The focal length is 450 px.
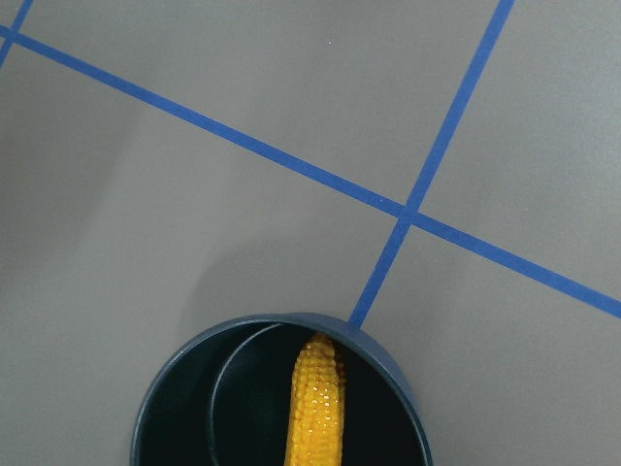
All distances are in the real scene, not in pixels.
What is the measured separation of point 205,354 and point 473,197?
215mm

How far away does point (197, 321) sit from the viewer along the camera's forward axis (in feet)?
1.156

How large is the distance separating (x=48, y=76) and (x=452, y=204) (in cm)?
37.0

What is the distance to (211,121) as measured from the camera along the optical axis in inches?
14.37

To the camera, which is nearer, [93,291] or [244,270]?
[244,270]

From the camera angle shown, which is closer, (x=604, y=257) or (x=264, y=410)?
(x=604, y=257)

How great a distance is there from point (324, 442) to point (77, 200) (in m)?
0.283

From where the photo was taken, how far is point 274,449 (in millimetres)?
326

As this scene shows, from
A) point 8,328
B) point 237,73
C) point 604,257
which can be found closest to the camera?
point 604,257

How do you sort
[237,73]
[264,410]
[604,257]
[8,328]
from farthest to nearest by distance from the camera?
[8,328] > [237,73] > [264,410] > [604,257]

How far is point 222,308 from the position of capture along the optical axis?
13.74 inches

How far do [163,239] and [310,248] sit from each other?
12.3 centimetres

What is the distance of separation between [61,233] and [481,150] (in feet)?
1.143

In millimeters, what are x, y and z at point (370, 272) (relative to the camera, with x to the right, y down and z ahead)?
(43, 30, 328)

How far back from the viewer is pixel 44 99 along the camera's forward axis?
40.2 centimetres

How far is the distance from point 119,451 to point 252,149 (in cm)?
26.4

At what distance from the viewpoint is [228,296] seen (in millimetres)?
349

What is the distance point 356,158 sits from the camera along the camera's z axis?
1.106 feet

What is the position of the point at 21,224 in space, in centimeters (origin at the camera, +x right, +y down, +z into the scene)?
(-25.6, -0.6, 39.5)

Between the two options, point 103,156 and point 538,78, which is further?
point 103,156

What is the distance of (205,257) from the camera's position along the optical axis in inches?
14.01

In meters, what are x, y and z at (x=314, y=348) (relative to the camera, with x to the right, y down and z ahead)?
(0.003, 0.080, 0.306)

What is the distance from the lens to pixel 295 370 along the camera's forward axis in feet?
1.010
